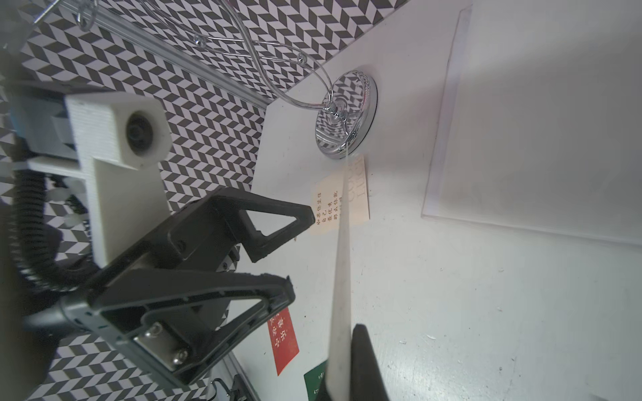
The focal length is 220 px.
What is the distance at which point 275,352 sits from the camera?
17.33 inches

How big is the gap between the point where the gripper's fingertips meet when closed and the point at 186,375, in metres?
0.097

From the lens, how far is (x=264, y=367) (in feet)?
1.501

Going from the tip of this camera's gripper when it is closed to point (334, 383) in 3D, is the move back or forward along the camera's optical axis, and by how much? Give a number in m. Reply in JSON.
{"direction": "back", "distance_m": 0.031}

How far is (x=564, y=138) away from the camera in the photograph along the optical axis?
0.598ft

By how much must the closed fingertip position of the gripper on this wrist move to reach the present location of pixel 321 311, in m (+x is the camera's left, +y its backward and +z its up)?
(0.016, -0.268, -0.109)

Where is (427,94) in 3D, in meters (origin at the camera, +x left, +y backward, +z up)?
(-0.126, -0.287, 0.132)

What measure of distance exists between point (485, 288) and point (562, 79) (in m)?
0.180

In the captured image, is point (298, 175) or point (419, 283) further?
point (298, 175)

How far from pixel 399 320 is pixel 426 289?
0.048 m

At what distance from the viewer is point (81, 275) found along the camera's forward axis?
0.379 ft

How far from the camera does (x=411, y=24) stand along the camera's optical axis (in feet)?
1.097

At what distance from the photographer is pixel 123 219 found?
0.129 meters

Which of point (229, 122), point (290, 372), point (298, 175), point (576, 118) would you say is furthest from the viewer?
point (229, 122)

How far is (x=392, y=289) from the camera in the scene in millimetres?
274

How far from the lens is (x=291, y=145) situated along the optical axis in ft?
1.816

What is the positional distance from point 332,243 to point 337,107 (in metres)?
0.224

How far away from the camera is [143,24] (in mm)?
559

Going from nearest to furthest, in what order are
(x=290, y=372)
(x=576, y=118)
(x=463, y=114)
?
(x=576, y=118)
(x=463, y=114)
(x=290, y=372)

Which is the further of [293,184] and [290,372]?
[293,184]

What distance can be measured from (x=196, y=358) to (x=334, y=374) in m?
0.096

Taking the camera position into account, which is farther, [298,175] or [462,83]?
[298,175]

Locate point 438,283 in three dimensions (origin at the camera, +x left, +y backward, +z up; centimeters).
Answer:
(-11.5, -23.6, -7.7)

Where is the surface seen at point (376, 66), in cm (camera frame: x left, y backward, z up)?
(-8.0, -37.1, 21.5)

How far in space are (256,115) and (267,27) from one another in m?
0.310

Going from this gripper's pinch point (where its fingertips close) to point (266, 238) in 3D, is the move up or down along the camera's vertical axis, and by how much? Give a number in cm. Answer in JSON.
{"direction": "up", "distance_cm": 2.4}
